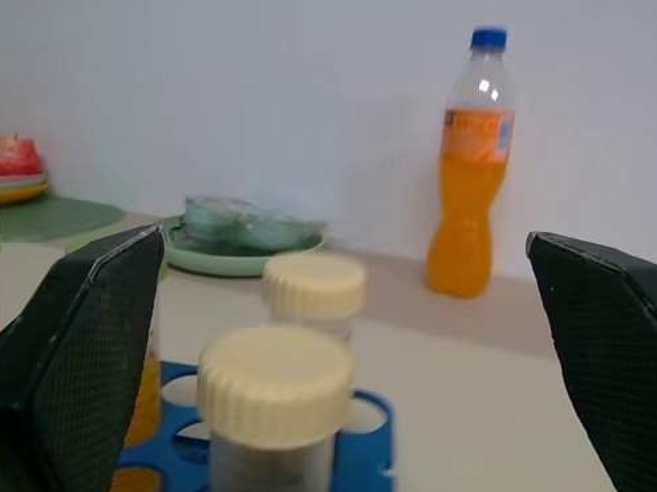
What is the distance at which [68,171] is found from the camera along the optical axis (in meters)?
0.74

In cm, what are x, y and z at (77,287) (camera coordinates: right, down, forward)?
(-3.2, 0.5, 6.6)

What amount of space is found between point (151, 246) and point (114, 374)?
1.05 inches

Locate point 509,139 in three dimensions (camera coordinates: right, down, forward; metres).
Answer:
(0.161, -0.095, 0.472)

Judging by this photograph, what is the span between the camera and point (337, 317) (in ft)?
0.55

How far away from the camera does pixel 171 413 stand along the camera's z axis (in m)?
0.20

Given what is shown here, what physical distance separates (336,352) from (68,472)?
72mm

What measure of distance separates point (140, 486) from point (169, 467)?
1.1 centimetres

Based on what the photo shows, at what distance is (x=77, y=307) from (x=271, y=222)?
1.510ft

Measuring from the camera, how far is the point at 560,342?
92 mm

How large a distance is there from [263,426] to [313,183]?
53.2 centimetres

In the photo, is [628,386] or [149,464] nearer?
[628,386]

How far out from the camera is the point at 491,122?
1.513ft

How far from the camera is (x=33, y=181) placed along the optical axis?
2.294 feet

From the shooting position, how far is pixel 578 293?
3.36 inches

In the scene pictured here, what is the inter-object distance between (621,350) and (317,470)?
2.87 inches

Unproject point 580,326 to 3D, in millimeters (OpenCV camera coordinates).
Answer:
(40, 13, 86)

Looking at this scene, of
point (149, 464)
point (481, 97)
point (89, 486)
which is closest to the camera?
point (89, 486)

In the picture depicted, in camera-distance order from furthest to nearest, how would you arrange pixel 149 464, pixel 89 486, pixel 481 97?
pixel 481 97
pixel 149 464
pixel 89 486

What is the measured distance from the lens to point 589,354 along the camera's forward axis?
0.08 metres

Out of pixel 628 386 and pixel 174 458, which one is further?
pixel 174 458

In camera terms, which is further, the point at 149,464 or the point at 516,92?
the point at 516,92

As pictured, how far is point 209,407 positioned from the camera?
0.377 feet
